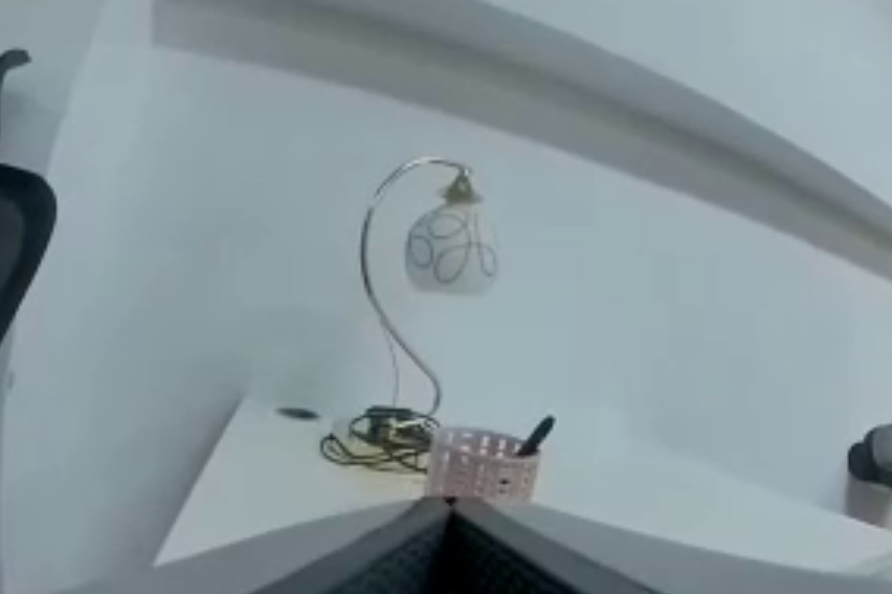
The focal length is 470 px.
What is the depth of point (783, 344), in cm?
114.1
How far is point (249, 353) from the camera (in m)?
0.76
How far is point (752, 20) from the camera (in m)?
0.98
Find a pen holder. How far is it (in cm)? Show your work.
Pixel: (466, 460)
Edge pixels: (428, 459), (537, 470)
Apparent size = √((537 - 428)² + (470 - 459)²) = 110 px
Real size ≈ 8.4 cm
Distance = focal length · real size / apparent size = 470 · 8.4 / 110 = 35.9 cm
